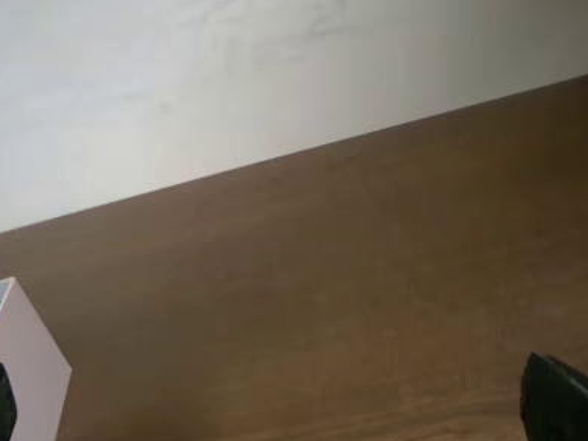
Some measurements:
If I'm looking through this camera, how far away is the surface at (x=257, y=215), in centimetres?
50.9 cm.
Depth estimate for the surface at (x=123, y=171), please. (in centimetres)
60.6 cm.
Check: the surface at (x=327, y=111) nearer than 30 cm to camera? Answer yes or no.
No.
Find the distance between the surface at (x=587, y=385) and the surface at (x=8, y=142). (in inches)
25.0 in.
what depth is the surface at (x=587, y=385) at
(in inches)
3.3 in.
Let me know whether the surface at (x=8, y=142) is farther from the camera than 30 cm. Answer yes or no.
Yes.
